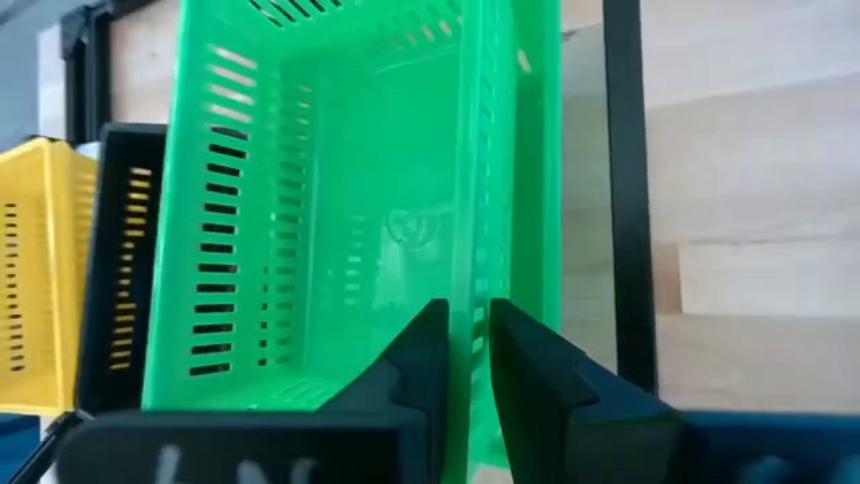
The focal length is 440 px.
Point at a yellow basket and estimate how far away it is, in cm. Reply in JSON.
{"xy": [43, 313], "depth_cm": 30.8}
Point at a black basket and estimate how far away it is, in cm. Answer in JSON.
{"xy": [114, 328], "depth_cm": 23.6}
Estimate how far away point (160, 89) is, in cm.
55.1
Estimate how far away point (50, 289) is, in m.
0.314
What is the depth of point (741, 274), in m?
0.273
